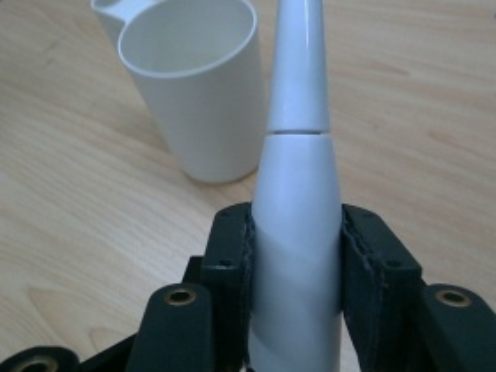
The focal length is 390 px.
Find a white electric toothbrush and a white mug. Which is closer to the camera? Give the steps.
White electric toothbrush: at (294, 185), depth ≈ 8.7 cm
White mug: at (192, 82), depth ≈ 18.8 cm
Comparison: 8.7 < 18.8
Closer: white electric toothbrush
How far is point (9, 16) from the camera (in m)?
0.441
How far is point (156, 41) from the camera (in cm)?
23.0
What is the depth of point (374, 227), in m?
0.089
